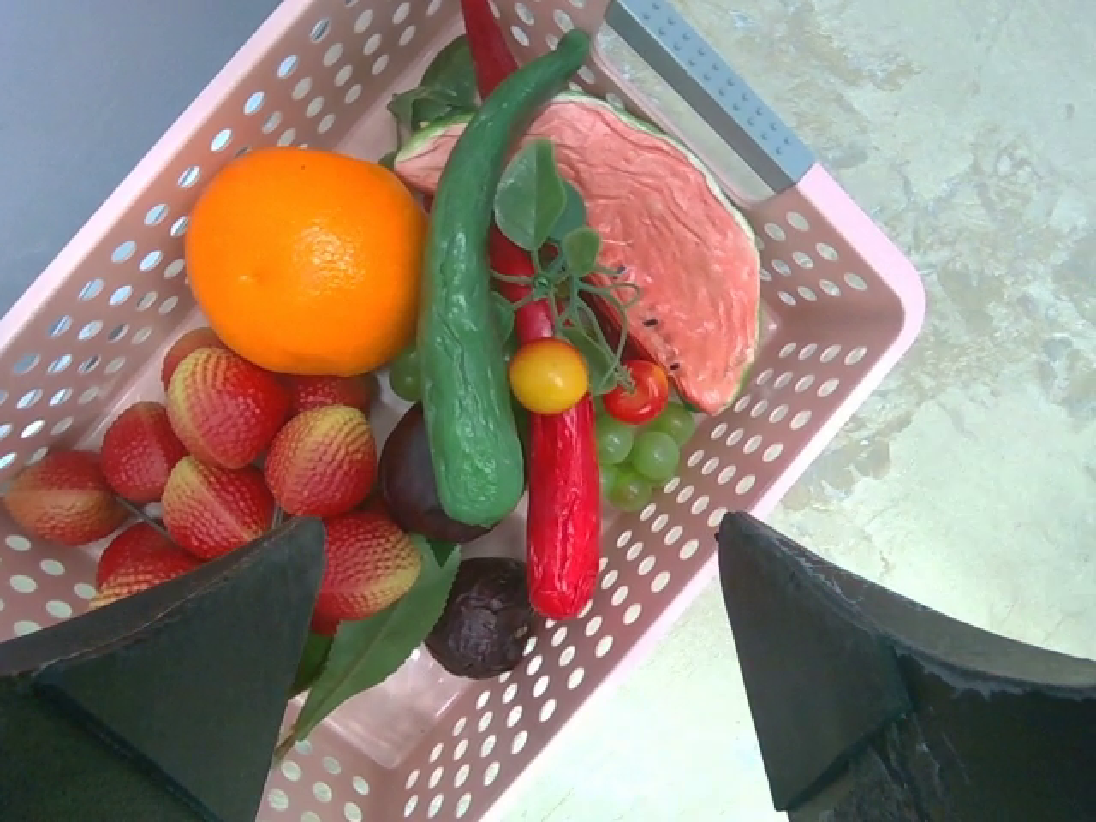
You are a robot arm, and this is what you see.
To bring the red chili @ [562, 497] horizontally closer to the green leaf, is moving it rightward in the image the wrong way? yes
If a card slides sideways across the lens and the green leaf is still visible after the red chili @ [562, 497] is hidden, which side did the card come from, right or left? right
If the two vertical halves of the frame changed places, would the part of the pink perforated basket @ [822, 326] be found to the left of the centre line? yes
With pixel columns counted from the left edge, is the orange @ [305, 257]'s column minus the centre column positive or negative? negative
